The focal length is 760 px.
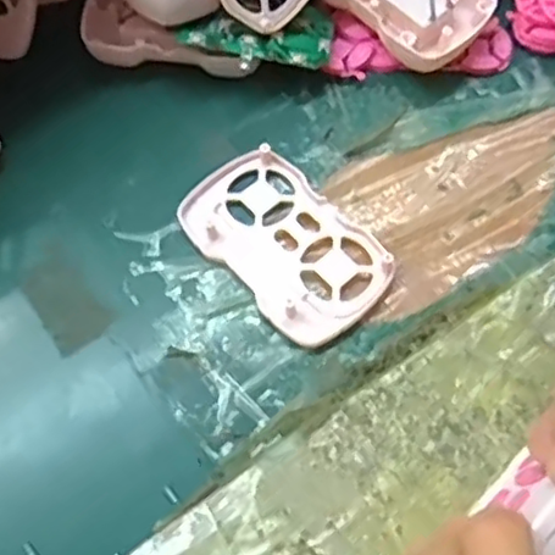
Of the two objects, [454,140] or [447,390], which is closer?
[447,390]

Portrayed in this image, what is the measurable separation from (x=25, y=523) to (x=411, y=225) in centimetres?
18.8

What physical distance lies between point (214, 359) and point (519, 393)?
113mm

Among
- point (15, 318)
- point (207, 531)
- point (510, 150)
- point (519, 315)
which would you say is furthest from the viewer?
point (510, 150)

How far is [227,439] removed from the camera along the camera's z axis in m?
0.28

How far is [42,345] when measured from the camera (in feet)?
0.98

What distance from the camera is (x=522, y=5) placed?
358 mm

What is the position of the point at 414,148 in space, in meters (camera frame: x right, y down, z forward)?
(0.061, -0.058, 0.337)

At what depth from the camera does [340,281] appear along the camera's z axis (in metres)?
0.30

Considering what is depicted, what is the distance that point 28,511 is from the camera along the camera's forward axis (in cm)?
27.1

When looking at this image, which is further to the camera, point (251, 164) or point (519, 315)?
point (251, 164)

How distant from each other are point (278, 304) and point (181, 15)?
136 mm

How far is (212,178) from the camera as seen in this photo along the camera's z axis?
0.33 m

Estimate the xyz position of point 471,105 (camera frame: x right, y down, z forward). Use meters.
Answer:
(0.090, -0.080, 0.347)

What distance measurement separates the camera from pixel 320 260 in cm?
30.9

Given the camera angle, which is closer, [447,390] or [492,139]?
[447,390]

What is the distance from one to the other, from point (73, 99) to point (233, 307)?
13.0cm

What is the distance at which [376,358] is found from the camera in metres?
0.27

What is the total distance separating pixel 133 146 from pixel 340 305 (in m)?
0.12

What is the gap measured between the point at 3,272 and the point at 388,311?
15.9 centimetres

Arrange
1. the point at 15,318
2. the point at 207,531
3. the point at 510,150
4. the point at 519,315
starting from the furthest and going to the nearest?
1. the point at 510,150
2. the point at 15,318
3. the point at 519,315
4. the point at 207,531

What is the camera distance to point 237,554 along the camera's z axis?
24.0 cm

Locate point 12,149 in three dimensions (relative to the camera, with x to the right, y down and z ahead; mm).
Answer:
(-119, -58, 339)
